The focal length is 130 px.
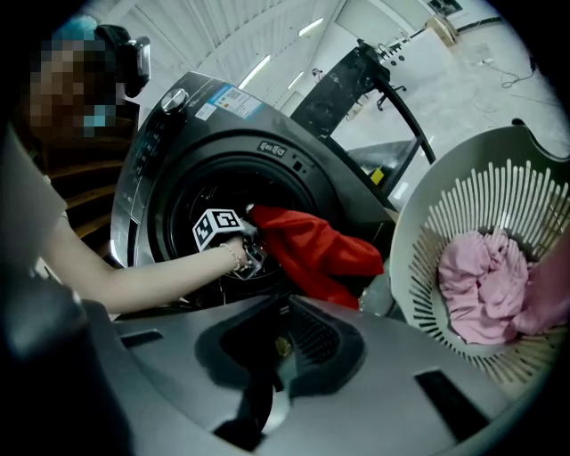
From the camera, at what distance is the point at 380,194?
1.713 feet

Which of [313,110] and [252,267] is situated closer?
[252,267]

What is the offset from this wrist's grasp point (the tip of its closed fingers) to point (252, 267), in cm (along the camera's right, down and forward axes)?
(-7.5, 3.5, 18.8)

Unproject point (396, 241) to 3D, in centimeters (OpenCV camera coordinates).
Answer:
(15.7, 1.8, 16.2)

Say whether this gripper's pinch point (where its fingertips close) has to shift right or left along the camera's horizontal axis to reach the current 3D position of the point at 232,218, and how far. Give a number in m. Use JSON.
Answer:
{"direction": "left", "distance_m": 0.114}

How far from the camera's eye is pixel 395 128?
43.89 inches

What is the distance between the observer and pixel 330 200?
0.32 m

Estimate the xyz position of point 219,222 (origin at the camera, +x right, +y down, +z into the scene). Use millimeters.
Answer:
(-136, -14, 249)

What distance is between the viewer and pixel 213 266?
0.714ft

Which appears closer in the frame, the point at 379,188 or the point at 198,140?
the point at 198,140

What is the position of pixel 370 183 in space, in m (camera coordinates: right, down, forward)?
(0.343, -0.190, 0.497)

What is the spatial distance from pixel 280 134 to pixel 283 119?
0.129ft

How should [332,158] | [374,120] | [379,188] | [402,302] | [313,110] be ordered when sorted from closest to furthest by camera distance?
[402,302]
[332,158]
[313,110]
[379,188]
[374,120]

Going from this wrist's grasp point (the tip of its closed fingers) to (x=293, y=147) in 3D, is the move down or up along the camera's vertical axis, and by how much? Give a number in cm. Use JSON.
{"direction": "up", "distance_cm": 22.9}

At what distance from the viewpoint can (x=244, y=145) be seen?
0.24m

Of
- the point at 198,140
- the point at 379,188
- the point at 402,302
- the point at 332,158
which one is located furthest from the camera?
the point at 379,188

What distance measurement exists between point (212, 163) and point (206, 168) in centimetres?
1.8

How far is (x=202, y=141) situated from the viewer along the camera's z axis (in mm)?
215

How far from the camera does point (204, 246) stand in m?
0.24

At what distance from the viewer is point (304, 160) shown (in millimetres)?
277

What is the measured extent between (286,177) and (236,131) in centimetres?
14.3

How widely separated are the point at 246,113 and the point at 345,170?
0.26 metres

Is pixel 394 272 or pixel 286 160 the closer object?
pixel 394 272

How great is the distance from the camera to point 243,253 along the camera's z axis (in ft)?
0.92

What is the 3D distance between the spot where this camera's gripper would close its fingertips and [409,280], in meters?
0.21

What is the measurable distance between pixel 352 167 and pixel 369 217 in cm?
22.5

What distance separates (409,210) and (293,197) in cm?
23.4
